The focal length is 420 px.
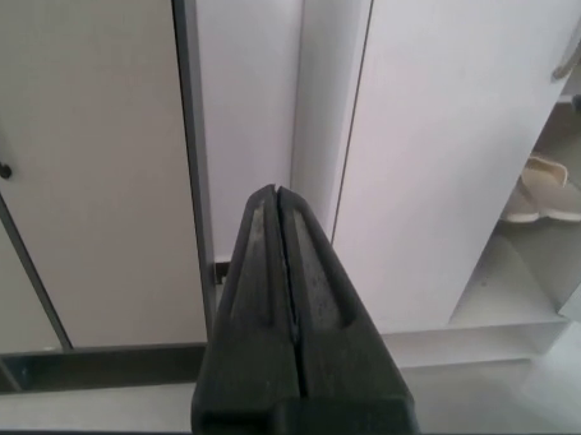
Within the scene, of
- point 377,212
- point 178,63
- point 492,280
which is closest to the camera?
point 178,63

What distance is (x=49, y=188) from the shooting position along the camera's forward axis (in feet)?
1.573

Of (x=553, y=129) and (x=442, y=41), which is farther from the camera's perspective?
(x=553, y=129)

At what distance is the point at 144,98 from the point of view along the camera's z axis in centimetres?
43.3

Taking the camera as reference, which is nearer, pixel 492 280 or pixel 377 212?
pixel 377 212

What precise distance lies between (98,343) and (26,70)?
466mm

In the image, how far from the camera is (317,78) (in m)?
0.584

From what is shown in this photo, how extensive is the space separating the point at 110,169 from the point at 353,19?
317 millimetres

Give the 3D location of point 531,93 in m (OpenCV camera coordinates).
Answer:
(0.287, -0.149, 0.533)

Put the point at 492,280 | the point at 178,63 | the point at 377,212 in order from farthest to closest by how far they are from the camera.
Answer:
the point at 492,280, the point at 377,212, the point at 178,63

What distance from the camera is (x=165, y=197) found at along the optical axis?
0.514 meters

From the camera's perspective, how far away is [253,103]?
0.738 meters

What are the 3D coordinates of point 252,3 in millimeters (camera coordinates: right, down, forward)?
(-62, -337, 647)

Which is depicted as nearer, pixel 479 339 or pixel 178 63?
pixel 178 63

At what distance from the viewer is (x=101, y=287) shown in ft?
1.954

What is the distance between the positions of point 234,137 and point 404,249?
36.0 centimetres

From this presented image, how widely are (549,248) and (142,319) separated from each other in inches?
29.74

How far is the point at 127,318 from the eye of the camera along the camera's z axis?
645mm

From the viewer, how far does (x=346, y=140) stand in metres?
0.512

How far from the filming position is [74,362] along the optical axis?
767mm

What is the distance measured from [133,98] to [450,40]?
346 millimetres

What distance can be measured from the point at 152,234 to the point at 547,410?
0.820 metres

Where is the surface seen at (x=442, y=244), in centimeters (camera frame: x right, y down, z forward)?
(22.6, 4.0, 65.9)
